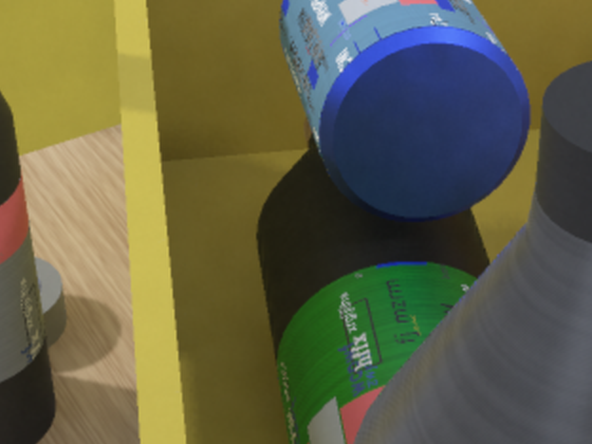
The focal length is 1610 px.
camera range to the can located at (401,78) = 0.540 m
depth to the spot at pixel (338,84) = 0.541 m
est. distance the spot at pixel (175,0) to the can located at (401,78) = 0.212 m
the spot at pixel (209,224) rearward offset from the spot at pixel (321,262) = 0.153 m
foreground pick, the spot at pixel (175,0) vs the spot at pixel (448,154) = the spot at pixel (448,154)
measured depth of the spot at pixel (460,238) = 0.595 m
line length the spot at pixel (321,262) to the spot at pixel (338,84) = 0.074 m
depth of the spot at pixel (505,211) = 0.739 m
